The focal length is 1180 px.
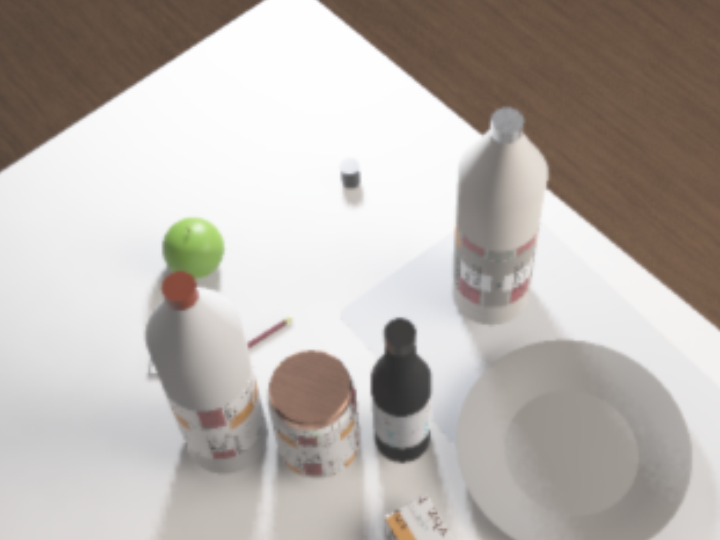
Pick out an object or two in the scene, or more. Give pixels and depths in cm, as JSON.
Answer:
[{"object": "bottle", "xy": [496, 221], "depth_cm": 114.9}, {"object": "plate", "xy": [575, 450], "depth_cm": 124.1}, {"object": "jar", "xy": [313, 413], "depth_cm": 113.4}]

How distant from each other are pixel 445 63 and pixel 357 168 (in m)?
1.262

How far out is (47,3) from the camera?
275.4 cm

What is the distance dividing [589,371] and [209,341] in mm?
450

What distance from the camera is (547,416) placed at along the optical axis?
1.263m

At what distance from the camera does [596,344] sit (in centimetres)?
128.3

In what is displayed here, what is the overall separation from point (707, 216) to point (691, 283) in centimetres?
16.5

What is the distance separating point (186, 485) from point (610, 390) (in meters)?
0.459

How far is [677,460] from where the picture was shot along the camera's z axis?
1.217m

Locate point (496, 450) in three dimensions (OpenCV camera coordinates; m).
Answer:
(0.142, 0.188, 1.242)

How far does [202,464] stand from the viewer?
124.2 cm

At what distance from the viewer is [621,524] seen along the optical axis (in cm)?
119.1

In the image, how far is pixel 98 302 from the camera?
4.470 ft

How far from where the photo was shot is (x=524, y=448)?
1245mm

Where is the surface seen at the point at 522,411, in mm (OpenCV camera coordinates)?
(172, 150, 1267)
